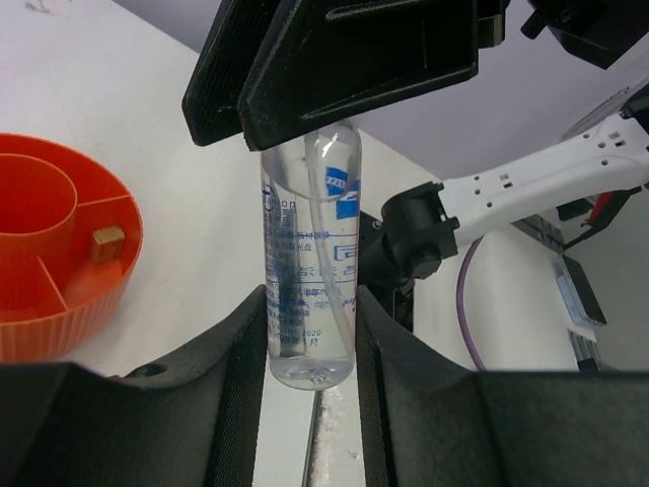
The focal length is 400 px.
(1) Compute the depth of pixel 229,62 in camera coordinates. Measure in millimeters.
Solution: Looks like 114 millimeters.
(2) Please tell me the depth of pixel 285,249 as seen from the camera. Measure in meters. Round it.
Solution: Roughly 0.12 meters.
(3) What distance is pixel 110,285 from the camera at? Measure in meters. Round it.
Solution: Roughly 0.32 meters.
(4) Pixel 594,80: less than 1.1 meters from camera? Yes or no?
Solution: Yes.
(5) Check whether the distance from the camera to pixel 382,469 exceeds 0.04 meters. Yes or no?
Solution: Yes.
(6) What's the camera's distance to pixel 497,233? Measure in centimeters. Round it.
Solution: 80 centimeters or so.
